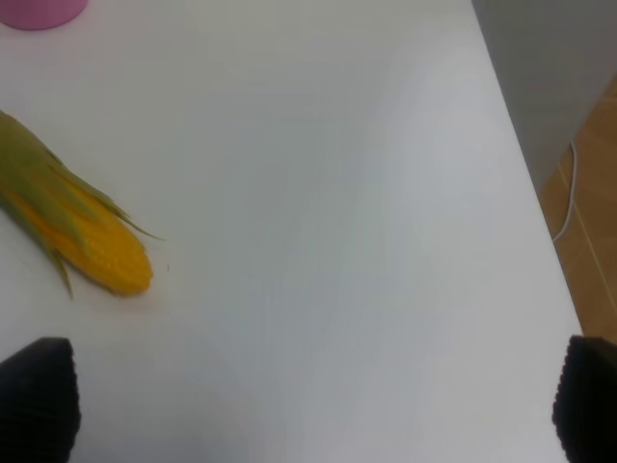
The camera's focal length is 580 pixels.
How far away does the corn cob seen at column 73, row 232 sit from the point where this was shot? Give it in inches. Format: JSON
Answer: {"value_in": 15.0}
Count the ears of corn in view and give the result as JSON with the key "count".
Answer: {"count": 1}
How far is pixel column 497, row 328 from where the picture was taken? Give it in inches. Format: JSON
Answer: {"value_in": 15.1}
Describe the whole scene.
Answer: A mostly bare white tabletop is seen from above, with a yellow vegetable in green leaves lying on the left and a pink object cut off at the top left corner. Two dark gripper fingers show at the lower edges. Past the table's right edge there is a grey surface and a brown floor with a thin pale cable.
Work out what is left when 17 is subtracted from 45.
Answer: 28
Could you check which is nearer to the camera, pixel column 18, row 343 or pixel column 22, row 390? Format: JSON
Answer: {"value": "pixel column 22, row 390"}
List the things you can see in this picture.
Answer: An ear of corn with its husk, part of a pink object, a white tabletop, a thin pale cable, a brown floor and two black gripper fingers.
